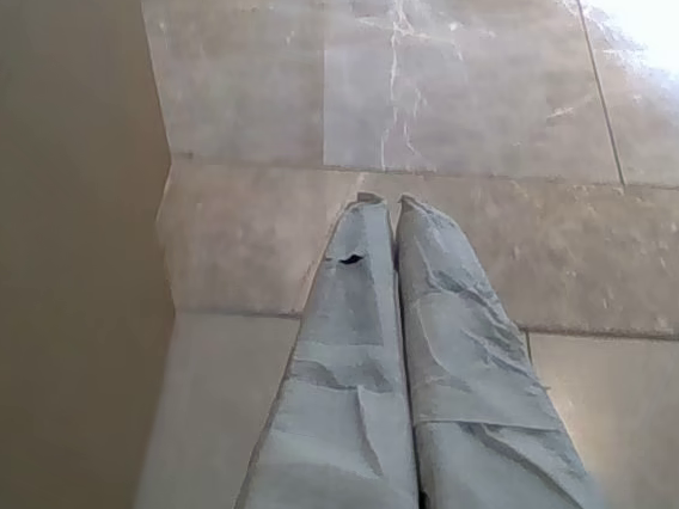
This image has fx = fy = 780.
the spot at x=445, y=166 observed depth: 1068 millimetres.
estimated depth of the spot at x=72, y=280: 564 millimetres.
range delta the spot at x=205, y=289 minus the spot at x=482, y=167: -147 millimetres.
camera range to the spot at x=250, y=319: 896 millimetres.
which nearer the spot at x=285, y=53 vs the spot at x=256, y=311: The spot at x=256, y=311.
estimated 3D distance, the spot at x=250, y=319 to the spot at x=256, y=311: 13 millimetres.
